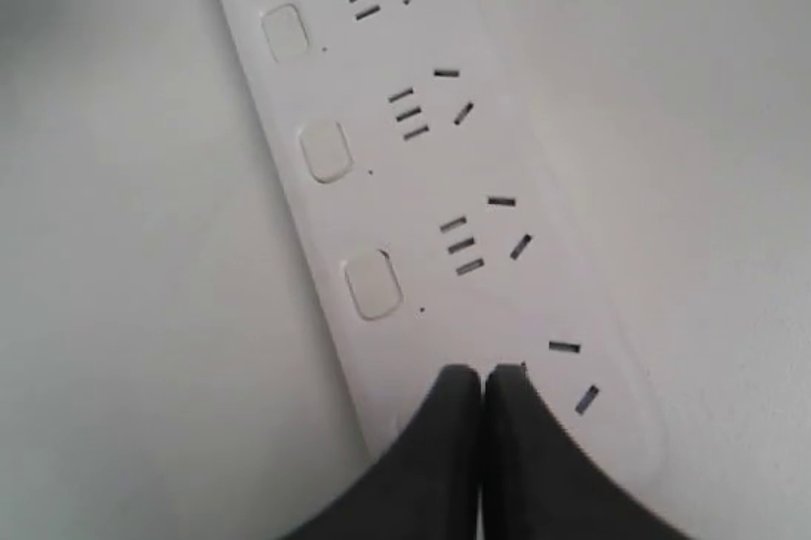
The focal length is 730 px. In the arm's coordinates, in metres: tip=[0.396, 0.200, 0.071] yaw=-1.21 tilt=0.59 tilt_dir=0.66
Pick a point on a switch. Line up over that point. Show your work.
Switch: pixel (370, 274)
Spot straight below the gripper: (531, 434)
Gap right in the picture ≈ -0.041 m
Gap up in the picture ≈ 0.042 m
Picture right, in the arm's axes = (cos(yaw), sin(yaw)) = (cos(-1.21), sin(-1.21)) = (0.353, -0.936)
Picture up, in the arm's axes = (-sin(yaw), cos(yaw)) = (0.936, 0.353)
Move = gap right * picture right + gap up * picture up = -0.041 * (0.353, -0.936) + 0.042 * (0.936, 0.353) = (0.025, 0.053) m
New position = tip + move = (0.396, 0.200) + (0.025, 0.053) = (0.421, 0.253) m
Distance to move = sqrt(0.025^2 + 0.053^2) = 0.059 m
Already lined up (within 0.02 m)? 0.059 >= 0.02, so no
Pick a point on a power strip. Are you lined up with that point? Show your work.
Power strip: pixel (446, 259)
Spot straight below the gripper: (531, 434)
Gap right in the picture ≈ -0.020 m
Gap up in the picture ≈ 0.046 m
Picture right, in the arm's axes = (cos(yaw), sin(yaw)) = (cos(-1.21), sin(-1.21)) = (0.353, -0.936)
Picture up, in the arm's axes = (-sin(yaw), cos(yaw)) = (0.936, 0.353)
Move = gap right * picture right + gap up * picture up = -0.020 * (0.353, -0.936) + 0.046 * (0.936, 0.353) = (0.036, 0.035) m
New position = tip + move = (0.396, 0.200) + (0.036, 0.035) = (0.432, 0.235) m
Distance to move = sqrt(0.036^2 + 0.035^2) = 0.050 m
Lined up (within 0.02 m)? 0.050 >= 0.02, so no
